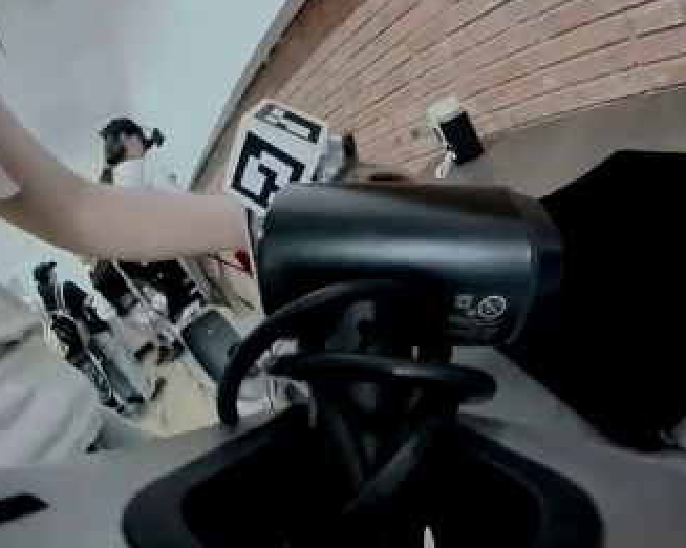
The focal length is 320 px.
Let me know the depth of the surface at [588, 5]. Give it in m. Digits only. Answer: 0.409
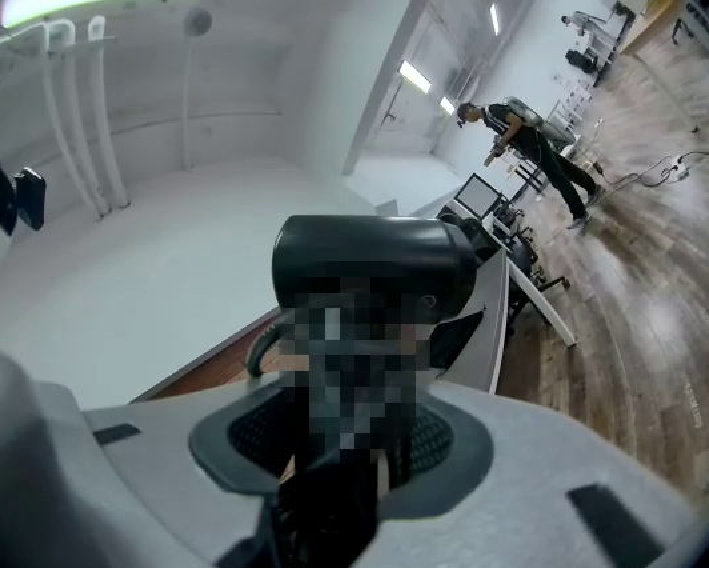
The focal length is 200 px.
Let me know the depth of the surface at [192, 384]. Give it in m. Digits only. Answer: 0.743
